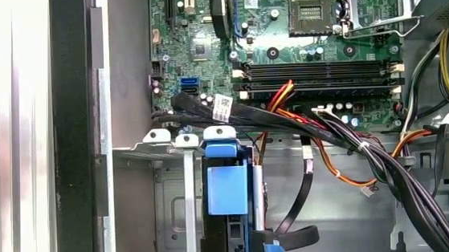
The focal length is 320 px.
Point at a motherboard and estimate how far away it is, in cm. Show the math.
Location: (234, 37)
Edges: (151, 54), (400, 54)
Size in the image = 400 - 151 = 249 px
Actual size ≈ 24.3 cm
Distance from the camera = focal length · actual size / size in the image = 320 · 24.3 / 249 = 31.2 cm
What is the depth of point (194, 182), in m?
0.18
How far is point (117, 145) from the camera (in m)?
0.23
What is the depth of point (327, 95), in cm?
29.7
